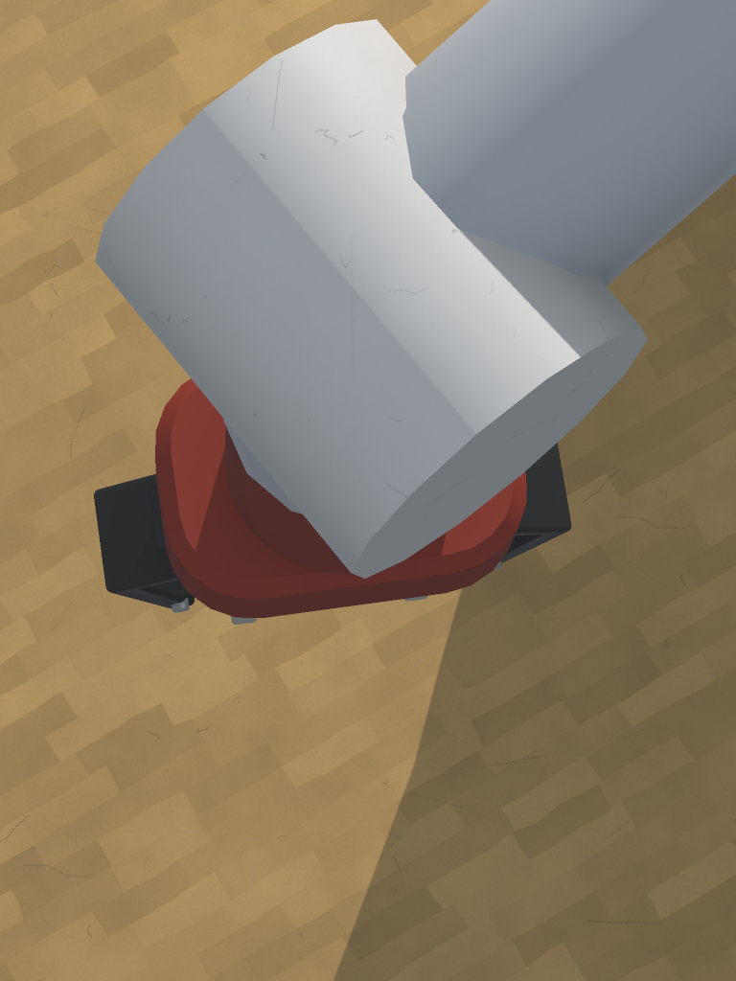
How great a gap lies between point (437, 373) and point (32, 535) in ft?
2.186

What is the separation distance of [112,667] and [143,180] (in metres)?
0.635

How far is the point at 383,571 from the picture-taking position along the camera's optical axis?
713 millimetres

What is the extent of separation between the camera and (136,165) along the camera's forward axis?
124.1cm

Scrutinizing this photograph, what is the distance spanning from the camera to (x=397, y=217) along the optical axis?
0.563 m

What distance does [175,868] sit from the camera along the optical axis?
1.175m

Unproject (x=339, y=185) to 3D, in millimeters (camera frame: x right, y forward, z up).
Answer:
(-5, 565, 57)

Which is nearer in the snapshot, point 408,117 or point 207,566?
point 408,117

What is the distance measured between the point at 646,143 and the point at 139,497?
22.9 cm

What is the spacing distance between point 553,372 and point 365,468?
4.0 centimetres

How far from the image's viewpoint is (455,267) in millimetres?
562

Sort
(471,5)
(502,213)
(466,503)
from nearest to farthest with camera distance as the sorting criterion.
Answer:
(502,213) → (466,503) → (471,5)

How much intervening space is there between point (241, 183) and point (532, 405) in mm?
69

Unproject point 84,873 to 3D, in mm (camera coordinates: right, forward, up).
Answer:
(-111, 1174, -150)

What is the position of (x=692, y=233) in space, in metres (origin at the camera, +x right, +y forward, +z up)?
(0.133, 1.235, 0.106)

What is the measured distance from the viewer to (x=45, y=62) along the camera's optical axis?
1251 mm

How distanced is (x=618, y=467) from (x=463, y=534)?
0.504 metres

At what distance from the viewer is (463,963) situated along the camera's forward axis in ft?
3.829

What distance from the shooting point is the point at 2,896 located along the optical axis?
117.2cm

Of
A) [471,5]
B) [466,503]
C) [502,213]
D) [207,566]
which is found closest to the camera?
[502,213]

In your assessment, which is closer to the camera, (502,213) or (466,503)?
(502,213)

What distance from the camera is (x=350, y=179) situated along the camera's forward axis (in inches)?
22.25
